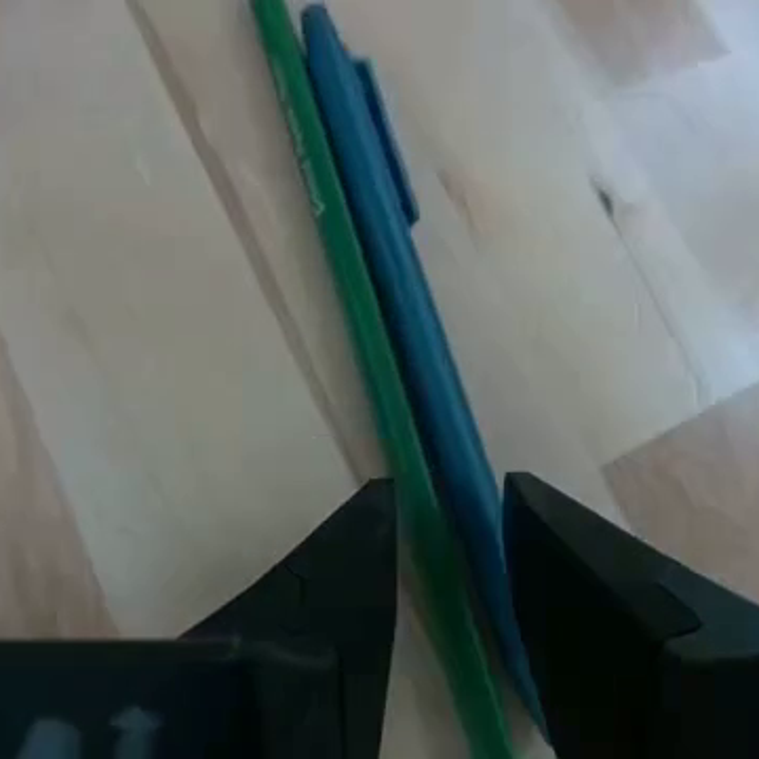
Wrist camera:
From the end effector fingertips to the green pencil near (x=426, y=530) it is 5 millimeters.
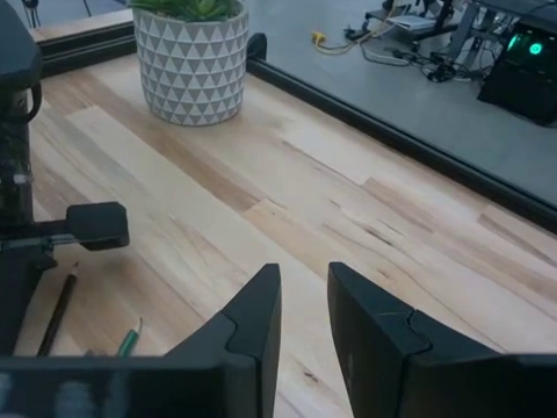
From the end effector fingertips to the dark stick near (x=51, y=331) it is 243 millimeters.
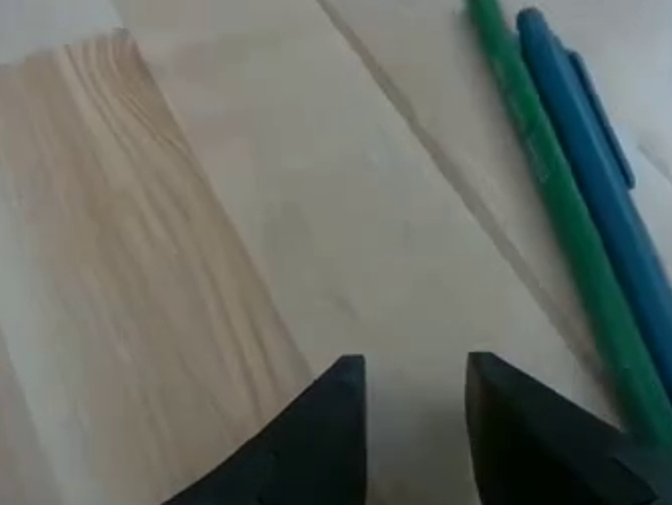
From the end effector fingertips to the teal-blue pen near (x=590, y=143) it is 66 millimeters.
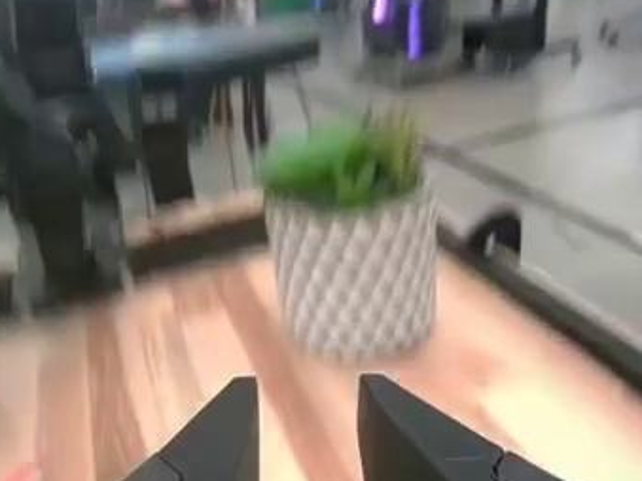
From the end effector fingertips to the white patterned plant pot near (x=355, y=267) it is 343 millimeters.
